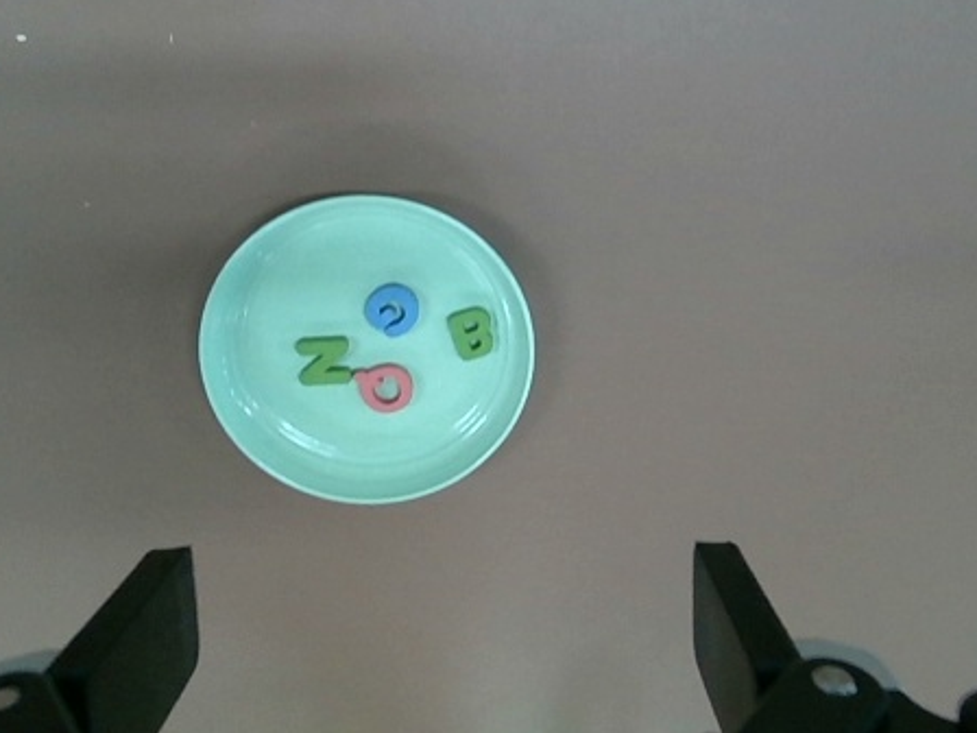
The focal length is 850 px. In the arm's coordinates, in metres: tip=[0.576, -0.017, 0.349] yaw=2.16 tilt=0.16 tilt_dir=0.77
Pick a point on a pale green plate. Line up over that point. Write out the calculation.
Pale green plate: pixel (356, 282)
Going straight down, the gripper lands at: (458, 190)
Gap right in the picture ~ -0.063 m
Gap up in the picture ~ -0.054 m
Picture right, in the arm's axes = (cos(yaw), sin(yaw)) = (cos(2.16), sin(2.16)) = (-0.556, 0.831)
Picture up, in the arm's axes = (-sin(yaw), cos(yaw)) = (-0.831, -0.556)
Move = gap right * picture right + gap up * picture up = -0.063 * (-0.556, 0.831) + (-0.054) * (-0.831, -0.556) = (0.080, -0.022) m
Target = tip + move = (0.576, -0.017) + (0.080, -0.022) = (0.656, -0.039) m
Length of the move = sqrt(0.080**2 + (-0.022)**2) = 0.083 m
Lined up already (within 0.02 m)? 0.083 >= 0.02, so no
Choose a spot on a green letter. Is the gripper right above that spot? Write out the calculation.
Green letter: pixel (323, 347)
Going straight down, the gripper lands at: (458, 190)
Gap right in the picture ~ -0.084 m
Gap up in the picture ~ -0.095 m
Picture right, in the arm's axes = (cos(yaw), sin(yaw)) = (cos(2.16), sin(2.16)) = (-0.556, 0.831)
Picture up, in the arm's axes = (-sin(yaw), cos(yaw)) = (-0.831, -0.556)
Move = gap right * picture right + gap up * picture up = -0.084 * (-0.556, 0.831) + (-0.095) * (-0.831, -0.556) = (0.126, -0.017) m
Target = tip + move = (0.576, -0.017) + (0.126, -0.017) = (0.702, -0.034) m
Length of the move = sqrt(0.126**2 + (-0.017)**2) = 0.127 m
Lined up (within 0.02 m)? 0.127 >= 0.02, so no
